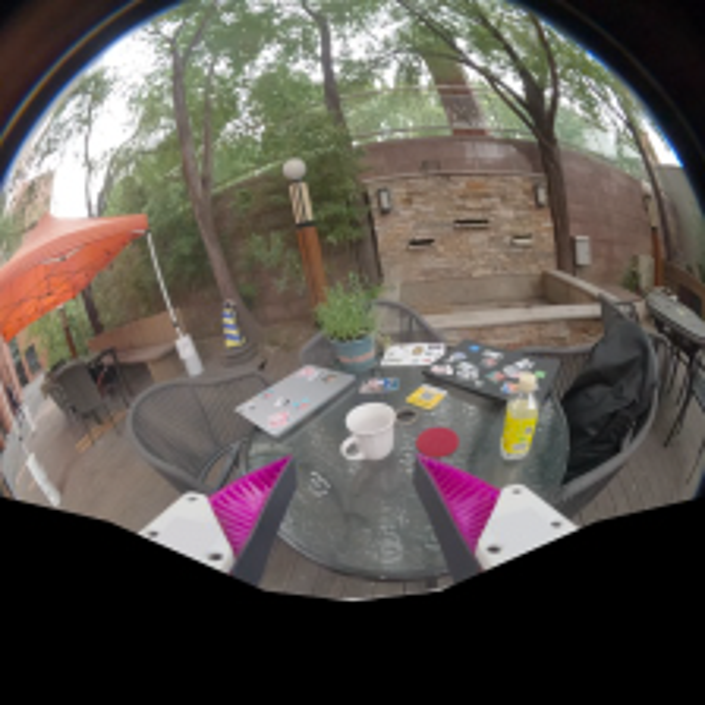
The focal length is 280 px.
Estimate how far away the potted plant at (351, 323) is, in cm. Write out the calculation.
Physical size ~ 16.6 cm
Edges: (318, 322), (372, 325)
Size in pixels = sqrt((372 - 318)**2 + (325 - 322)**2) = 54 px
Depth = focal length * physical size / size in pixels = 280 * 16.6 / 54 = 86.1 cm
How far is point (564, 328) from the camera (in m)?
1.663
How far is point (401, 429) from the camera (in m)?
0.600
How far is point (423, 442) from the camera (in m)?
0.547
